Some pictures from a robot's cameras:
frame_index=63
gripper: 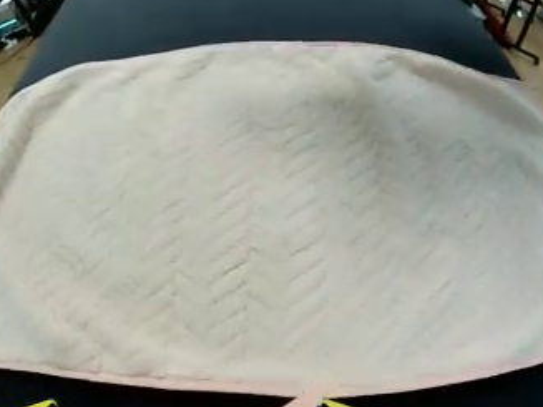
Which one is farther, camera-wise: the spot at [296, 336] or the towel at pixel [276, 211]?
The towel at pixel [276, 211].
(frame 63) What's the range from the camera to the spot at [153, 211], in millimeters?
Maybe 262 mm.
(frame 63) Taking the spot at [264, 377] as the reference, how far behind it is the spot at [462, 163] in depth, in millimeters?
92 mm, approximately.
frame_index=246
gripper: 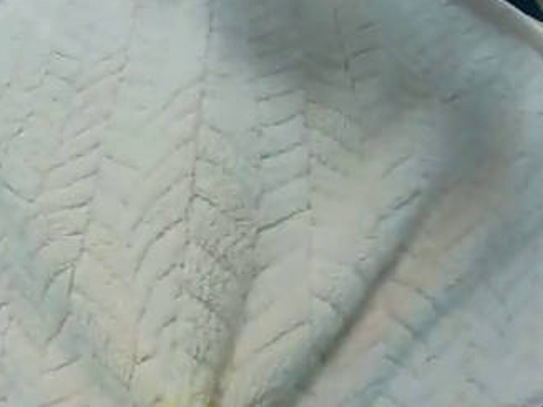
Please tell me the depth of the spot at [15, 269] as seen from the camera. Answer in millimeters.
Depth: 124 mm.
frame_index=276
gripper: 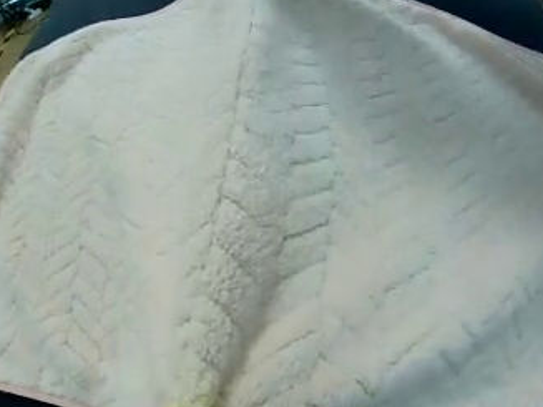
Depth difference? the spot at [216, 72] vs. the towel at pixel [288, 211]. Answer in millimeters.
Something like 44 mm.
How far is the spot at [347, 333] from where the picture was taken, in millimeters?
That's 139 mm.
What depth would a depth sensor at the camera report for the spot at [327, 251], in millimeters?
157 mm or so.
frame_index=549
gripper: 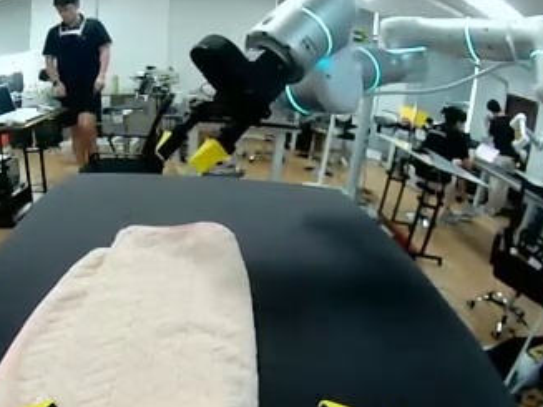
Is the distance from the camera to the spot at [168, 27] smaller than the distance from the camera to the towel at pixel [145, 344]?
nope
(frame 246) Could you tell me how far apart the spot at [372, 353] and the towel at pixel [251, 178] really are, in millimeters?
It comes to 80 mm.
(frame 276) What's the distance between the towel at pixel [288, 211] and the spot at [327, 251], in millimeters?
Estimated: 25 mm.
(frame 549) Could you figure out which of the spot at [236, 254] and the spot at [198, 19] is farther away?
The spot at [198, 19], by depth.
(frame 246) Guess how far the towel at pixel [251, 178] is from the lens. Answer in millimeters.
Looks like 134 mm.
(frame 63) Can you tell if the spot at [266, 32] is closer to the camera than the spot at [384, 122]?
nope
